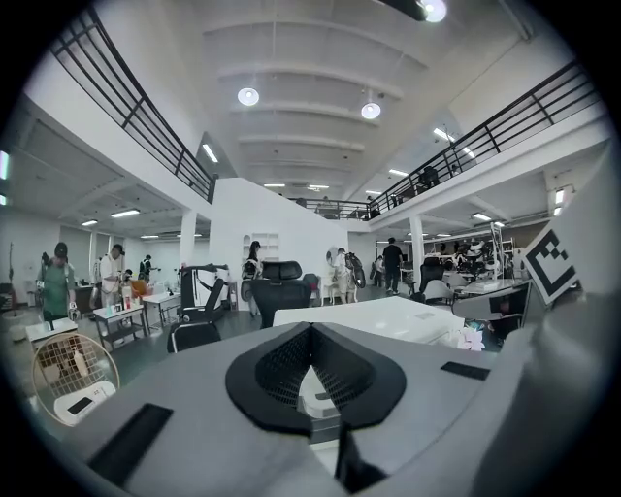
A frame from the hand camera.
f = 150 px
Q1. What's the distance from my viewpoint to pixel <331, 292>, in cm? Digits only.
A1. 395.4

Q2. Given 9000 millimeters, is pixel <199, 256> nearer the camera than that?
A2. yes

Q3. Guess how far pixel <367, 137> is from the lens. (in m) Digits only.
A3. 5.100

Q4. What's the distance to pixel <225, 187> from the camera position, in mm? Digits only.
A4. 3891

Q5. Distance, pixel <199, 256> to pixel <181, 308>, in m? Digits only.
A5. 4.944

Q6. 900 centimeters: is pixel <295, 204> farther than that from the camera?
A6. no

